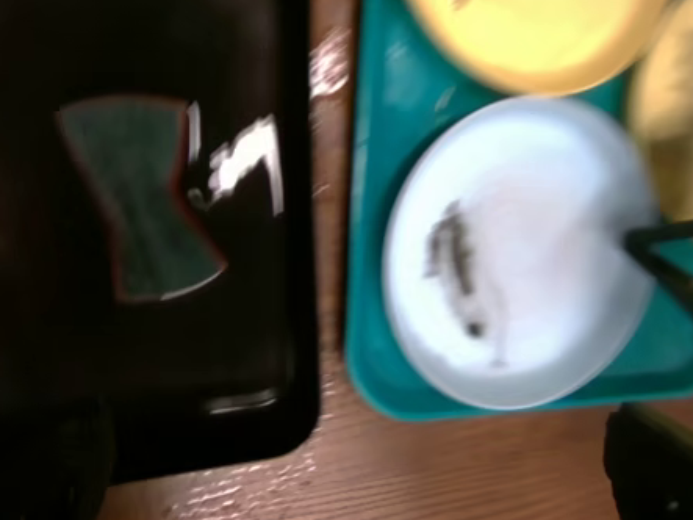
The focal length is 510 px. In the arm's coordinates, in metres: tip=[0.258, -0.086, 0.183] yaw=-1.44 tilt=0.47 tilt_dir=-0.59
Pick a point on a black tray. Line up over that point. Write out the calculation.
Black tray: pixel (21, 38)
Where the gripper would land: (248, 271)
Gap right in the image ~ -0.098 m
Gap up in the image ~ 0.111 m
Image right, in the arm's axes = (cos(yaw), sin(yaw)) = (cos(-1.44), sin(-1.44)) = (0.130, -0.991)
Image up, in the arm's axes = (-sin(yaw), cos(yaw)) = (0.991, 0.130)
Move = gap right * image right + gap up * image up = -0.098 * (0.130, -0.991) + 0.111 * (0.991, 0.130) = (0.097, 0.112) m
Target = tip + move = (0.258, -0.086) + (0.097, 0.112) = (0.355, 0.026) m
Distance to move = sqrt(0.097**2 + 0.112**2) = 0.148 m
Lined up already (within 0.02 m)? 0.148 >= 0.02, so no
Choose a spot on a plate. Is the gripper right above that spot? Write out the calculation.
Plate: pixel (518, 290)
Where the gripper would land: (248, 271)
Gap right in the image ~ 0.168 m
Gap up in the image ~ -0.019 m
Image right, in the arm's axes = (cos(yaw), sin(yaw)) = (cos(-1.44), sin(-1.44)) = (0.130, -0.991)
Image up, in the arm's axes = (-sin(yaw), cos(yaw)) = (0.991, 0.130)
Move = gap right * image right + gap up * image up = 0.168 * (0.130, -0.991) + (-0.019) * (0.991, 0.130) = (0.003, -0.169) m
Target = tip + move = (0.258, -0.086) + (0.003, -0.169) = (0.261, -0.255) m
Distance to move = sqrt(0.003**2 + (-0.169)**2) = 0.169 m
Lined up (within 0.02 m)? 0.169 >= 0.02, so no
